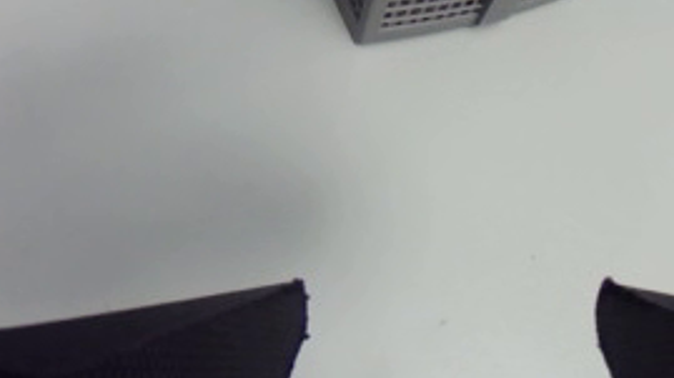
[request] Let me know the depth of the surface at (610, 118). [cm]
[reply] 27.4
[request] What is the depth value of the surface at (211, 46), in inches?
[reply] 10.4
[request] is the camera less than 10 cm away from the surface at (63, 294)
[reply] nope
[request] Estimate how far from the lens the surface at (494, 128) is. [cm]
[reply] 26.4
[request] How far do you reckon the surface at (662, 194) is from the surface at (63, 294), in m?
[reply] 0.290
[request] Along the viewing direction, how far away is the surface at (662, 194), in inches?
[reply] 10.3
